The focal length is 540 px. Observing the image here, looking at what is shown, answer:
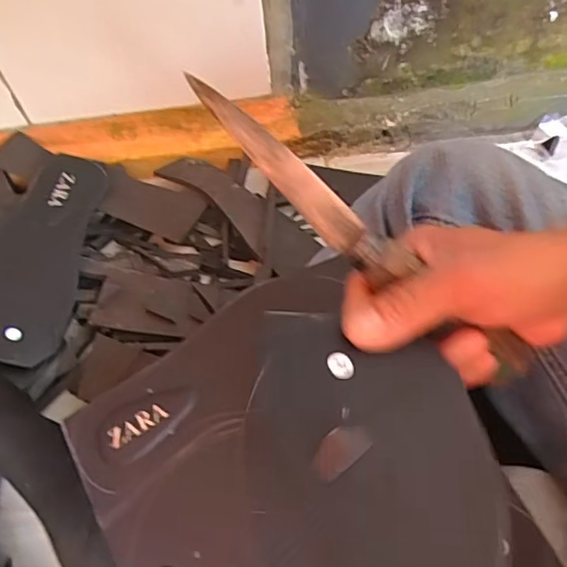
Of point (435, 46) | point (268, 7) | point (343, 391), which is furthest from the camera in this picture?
point (435, 46)

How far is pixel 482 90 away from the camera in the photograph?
677 mm

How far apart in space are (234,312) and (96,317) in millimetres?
180

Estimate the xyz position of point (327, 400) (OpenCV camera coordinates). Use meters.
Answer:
(0.019, 0.051, 0.236)

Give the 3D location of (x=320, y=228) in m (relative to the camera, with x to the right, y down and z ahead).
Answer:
(0.018, -0.027, 0.265)

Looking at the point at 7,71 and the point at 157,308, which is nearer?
the point at 157,308

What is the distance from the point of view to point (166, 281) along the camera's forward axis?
1.781ft

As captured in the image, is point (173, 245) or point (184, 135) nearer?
point (173, 245)

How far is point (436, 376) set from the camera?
24.0 cm

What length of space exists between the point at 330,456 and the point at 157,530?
8.80 inches

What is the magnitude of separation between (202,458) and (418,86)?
0.53 meters

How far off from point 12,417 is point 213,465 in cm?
17.3

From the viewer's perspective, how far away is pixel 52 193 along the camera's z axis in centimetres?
59.1

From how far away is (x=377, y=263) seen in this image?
0.26 m

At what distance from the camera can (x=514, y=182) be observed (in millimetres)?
386

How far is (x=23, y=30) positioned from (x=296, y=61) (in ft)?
0.97

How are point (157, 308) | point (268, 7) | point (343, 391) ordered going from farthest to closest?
point (268, 7) > point (157, 308) > point (343, 391)

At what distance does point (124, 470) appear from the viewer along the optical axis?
395 mm

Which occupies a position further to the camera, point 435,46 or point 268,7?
point 435,46

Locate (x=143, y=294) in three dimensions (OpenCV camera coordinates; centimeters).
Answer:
(-13.7, 1.1, 53.3)

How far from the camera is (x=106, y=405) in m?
0.41

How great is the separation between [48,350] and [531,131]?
617mm

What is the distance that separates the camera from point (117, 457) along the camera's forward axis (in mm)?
398
